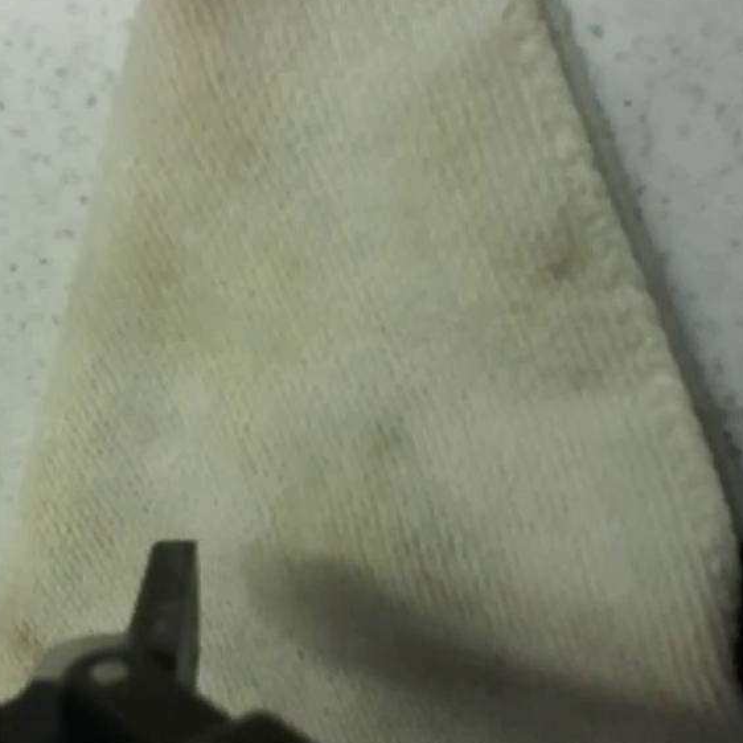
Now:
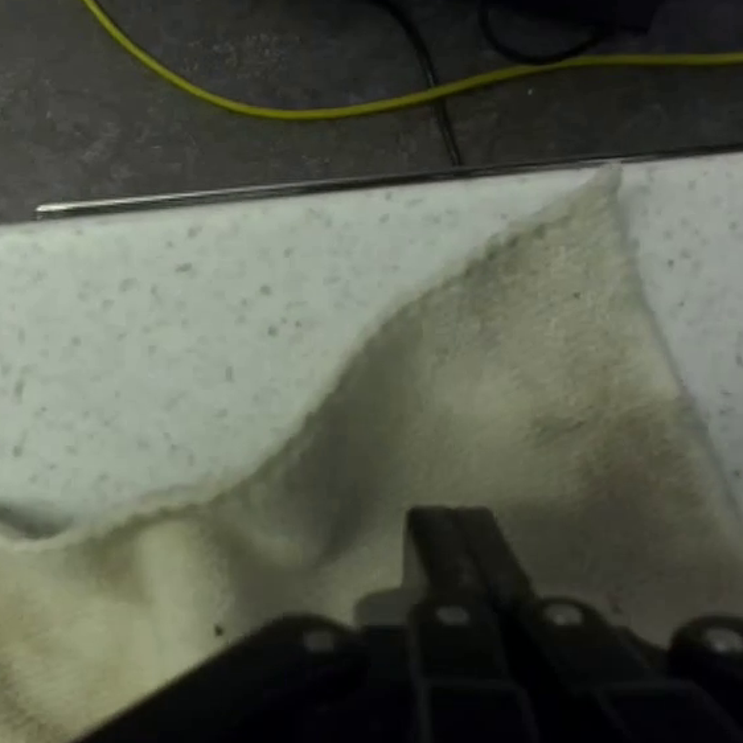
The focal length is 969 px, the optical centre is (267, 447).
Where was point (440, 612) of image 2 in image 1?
on the gripper
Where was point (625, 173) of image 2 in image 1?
out of view
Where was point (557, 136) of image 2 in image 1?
out of view
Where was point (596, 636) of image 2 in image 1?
on the gripper
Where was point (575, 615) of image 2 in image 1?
on the gripper
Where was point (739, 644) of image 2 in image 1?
on the gripper
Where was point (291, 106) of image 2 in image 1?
out of view
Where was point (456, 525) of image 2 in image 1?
on the gripper
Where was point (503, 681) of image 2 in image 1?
on the gripper
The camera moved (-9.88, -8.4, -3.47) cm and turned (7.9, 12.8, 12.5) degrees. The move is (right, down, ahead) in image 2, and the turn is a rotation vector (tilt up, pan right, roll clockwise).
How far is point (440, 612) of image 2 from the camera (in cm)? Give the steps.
Match in image 1: it moves with the camera, so can't triangulate
Estimated depth ≈ 12.8 cm
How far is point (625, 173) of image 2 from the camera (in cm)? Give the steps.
Match in image 1: out of view, so can't triangulate
Estimated depth ≈ 18.3 cm
